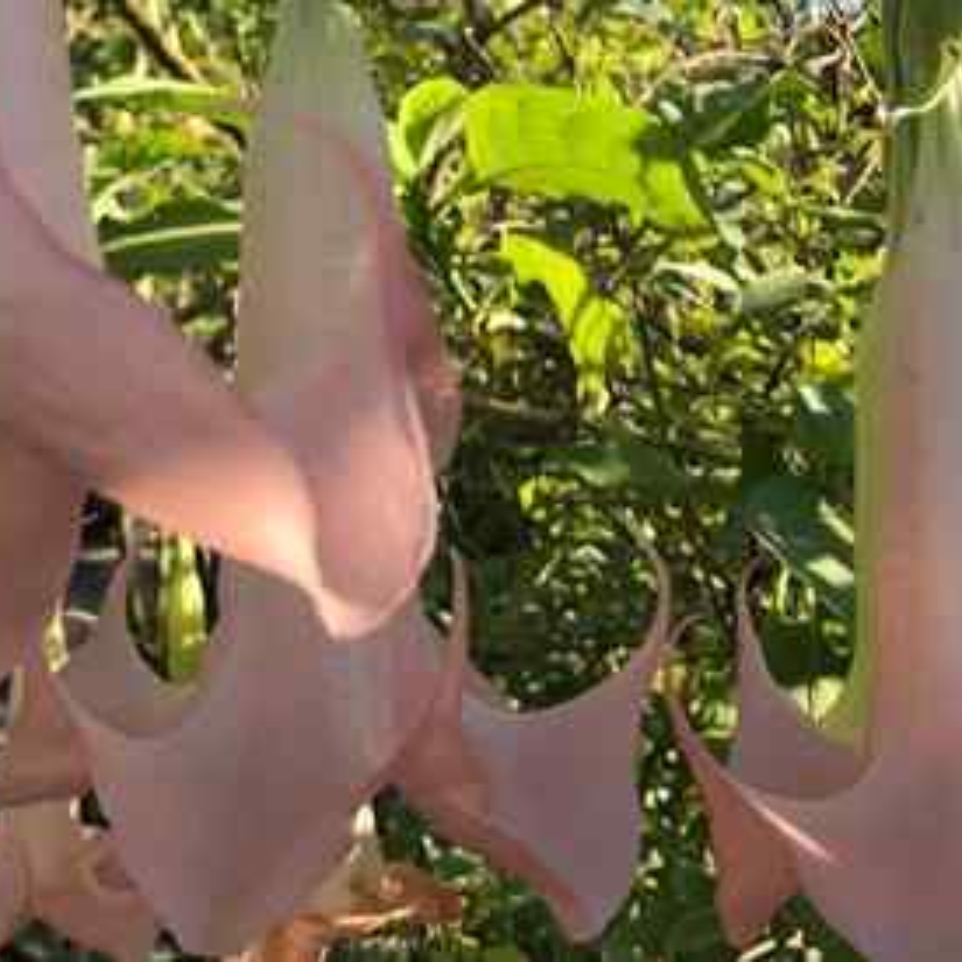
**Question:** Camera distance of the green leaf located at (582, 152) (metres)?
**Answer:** 1.369 metres

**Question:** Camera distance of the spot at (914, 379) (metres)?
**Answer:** 1.083 metres

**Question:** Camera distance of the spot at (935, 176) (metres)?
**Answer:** 1.094 metres

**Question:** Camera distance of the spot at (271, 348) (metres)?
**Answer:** 1.013 metres

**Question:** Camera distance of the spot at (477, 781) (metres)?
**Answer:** 1.021 metres

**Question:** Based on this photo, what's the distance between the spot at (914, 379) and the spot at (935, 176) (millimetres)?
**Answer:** 60 millimetres

